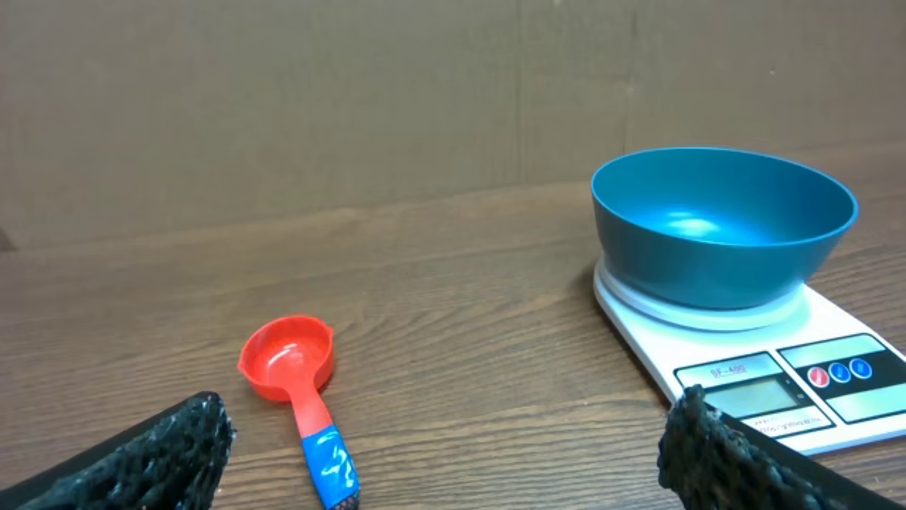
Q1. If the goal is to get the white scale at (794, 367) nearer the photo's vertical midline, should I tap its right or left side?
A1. right

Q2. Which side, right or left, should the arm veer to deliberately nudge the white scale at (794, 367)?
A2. right

